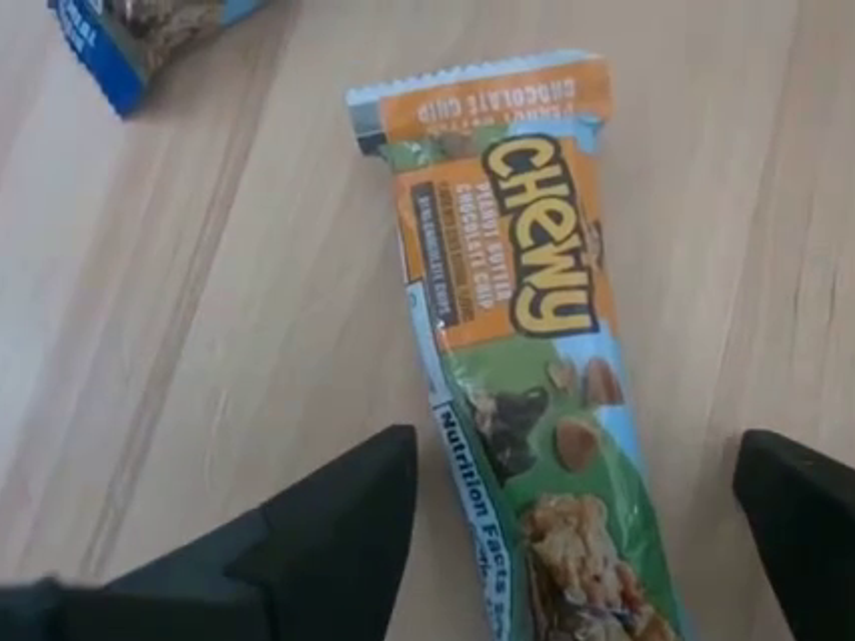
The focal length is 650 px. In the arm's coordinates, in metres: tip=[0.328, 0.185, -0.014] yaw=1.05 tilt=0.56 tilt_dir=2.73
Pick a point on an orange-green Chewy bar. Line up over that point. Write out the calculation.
Orange-green Chewy bar: at (523, 381)
Spot straight below the gripper: (587, 471)
Gap right in the picture ≈ -0.009 m
Gap up in the picture ≈ 0.012 m
Picture right, in the arm's axes = (cos(yaw), sin(yaw)) = (cos(1.05), sin(1.05)) = (0.498, 0.867)
Picture up, in the arm's axes = (-sin(yaw), cos(yaw)) = (-0.867, 0.498)
Move = gap right × picture right + gap up × picture up = -0.009 × (0.498, 0.867) + 0.012 × (-0.867, 0.498) = (-0.015, -0.002) m
Goal = tip + move = (0.328, 0.185) + (-0.015, -0.002) = (0.313, 0.183) m
Length of the move = √((-0.015)² + (-0.002)²) = 0.015 m
Already lined up (within 0.02 m)? 0.015 < 0.02, so yes
